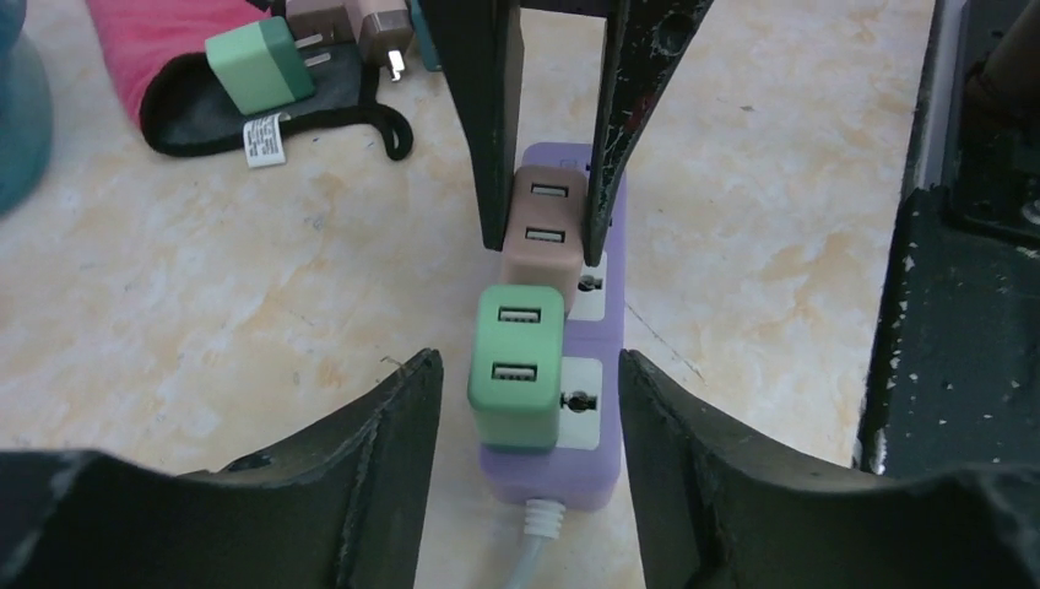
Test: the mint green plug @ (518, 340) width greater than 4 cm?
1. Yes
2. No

2

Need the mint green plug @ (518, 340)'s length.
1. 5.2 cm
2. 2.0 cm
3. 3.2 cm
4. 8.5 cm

1

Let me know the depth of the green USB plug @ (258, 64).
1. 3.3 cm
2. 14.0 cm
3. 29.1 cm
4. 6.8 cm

3

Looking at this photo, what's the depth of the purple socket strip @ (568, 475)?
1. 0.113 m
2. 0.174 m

2

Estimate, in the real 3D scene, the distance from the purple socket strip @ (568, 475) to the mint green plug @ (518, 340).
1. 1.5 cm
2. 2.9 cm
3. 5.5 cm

3

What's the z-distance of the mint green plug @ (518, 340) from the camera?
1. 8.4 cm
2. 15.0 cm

2

